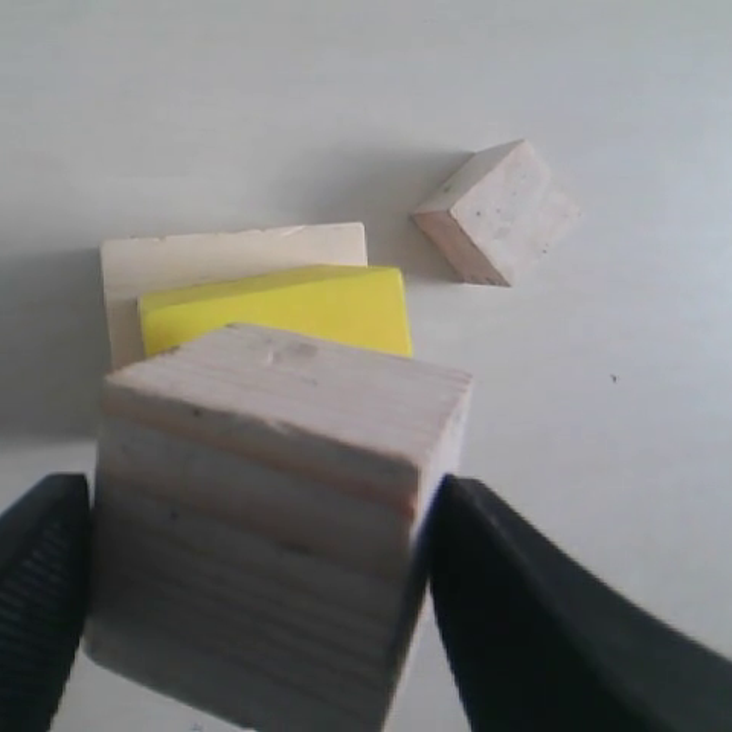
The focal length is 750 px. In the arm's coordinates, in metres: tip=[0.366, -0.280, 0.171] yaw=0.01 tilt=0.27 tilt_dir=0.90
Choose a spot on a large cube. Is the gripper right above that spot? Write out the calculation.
Large cube: at (273, 461)
Going straight down, the gripper lands at: (272, 531)
Error right in the image ≈ -0.003 m
Error up in the image ≈ 0.018 m
Image right, in the arm's axes = (cos(yaw), sin(yaw)) = (cos(0.01), sin(0.01)) = (1.000, 0.010)
Image up, in the arm's axes = (-sin(yaw), cos(yaw)) = (-0.010, 1.000)
Move = error right × image right + error up × image up = -0.003 × (1.000, 0.010) + 0.018 × (-0.010, 1.000) = (-0.003, 0.018) m
Goal = tip + move = (0.366, -0.280) + (-0.003, 0.018) = (0.363, -0.262) m
Length of the move = √((-0.003)² + 0.018²) = 0.018 m
Lined up (within 0.02 m)? 0.018 < 0.02, so yes
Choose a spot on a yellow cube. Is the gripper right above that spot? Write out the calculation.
Yellow cube: at (351, 305)
Going straight down, the gripper lands at: (272, 531)
Error right in the image ≈ 0.028 m
Error up in the image ≈ 0.031 m
Image right, in the arm's axes = (cos(yaw), sin(yaw)) = (cos(0.01), sin(0.01)) = (1.000, 0.010)
Image up, in the arm's axes = (-sin(yaw), cos(yaw)) = (-0.010, 1.000)
Move = error right × image right + error up × image up = 0.028 × (1.000, 0.010) + 0.031 × (-0.010, 1.000) = (0.028, 0.031) m
Goal = tip + move = (0.366, -0.280) + (0.028, 0.031) = (0.394, -0.249) m
Length of the move = √(0.028² + 0.031²) = 0.042 m
Lined up (within 0.02 m)? 0.042 ≥ 0.02, so no
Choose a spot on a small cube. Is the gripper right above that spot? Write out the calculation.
Small cube: at (500, 212)
Going straight down, the gripper lands at: (272, 531)
Error right in the image ≈ 0.114 m
Error up in the image ≈ 0.053 m
Image right, in the arm's axes = (cos(yaw), sin(yaw)) = (cos(0.01), sin(0.01)) = (1.000, 0.010)
Image up, in the arm's axes = (-sin(yaw), cos(yaw)) = (-0.010, 1.000)
Move = error right × image right + error up × image up = 0.114 × (1.000, 0.010) + 0.053 × (-0.010, 1.000) = (0.113, 0.054) m
Goal = tip + move = (0.366, -0.280) + (0.113, 0.054) = (0.479, -0.226) m
Length of the move = √(0.113² + 0.054²) = 0.125 m
Lined up (within 0.02 m)? 0.125 ≥ 0.02, so no
